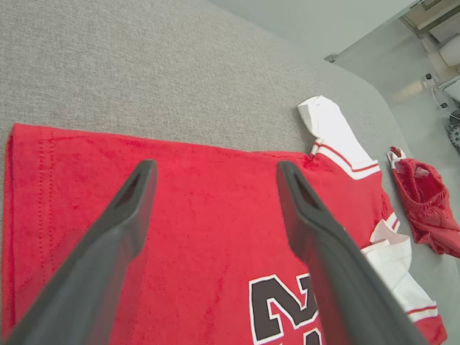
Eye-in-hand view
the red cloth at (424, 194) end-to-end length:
15.9 centimetres.
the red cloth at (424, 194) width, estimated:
6.3 centimetres.
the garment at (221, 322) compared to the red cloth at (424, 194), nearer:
The garment.
